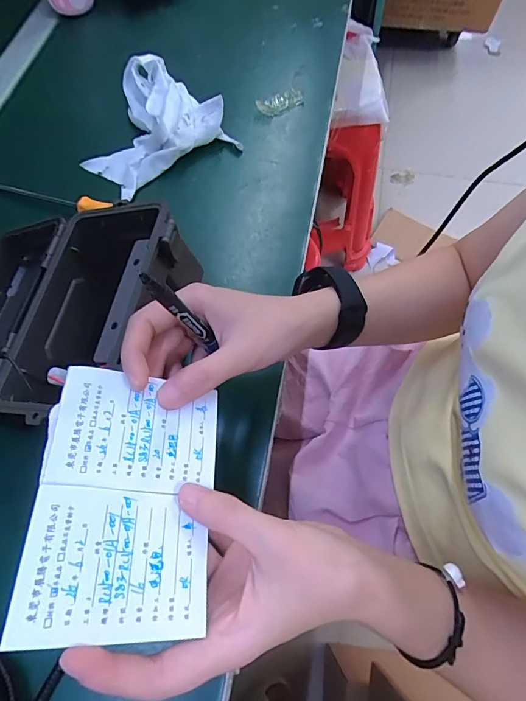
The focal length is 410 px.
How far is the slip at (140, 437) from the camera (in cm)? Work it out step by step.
Endpoints: (47, 433), (216, 432)
Real size ~ 9.5 cm
Size in pixels = sqrt((216 - 47)**2 + (433 - 432)**2) = 169 px
Depth = focal length * real size / size in pixels = 410 * 9.5 / 169 = 23.0 cm
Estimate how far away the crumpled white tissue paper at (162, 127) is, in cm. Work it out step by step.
Endpoints: (123, 75), (242, 150)
Real size ~ 16.1 cm
Size in pixels = sqrt((242 - 123)**2 + (150 - 75)**2) = 141 px
Depth = focal length * real size / size in pixels = 410 * 16.1 / 141 = 46.8 cm
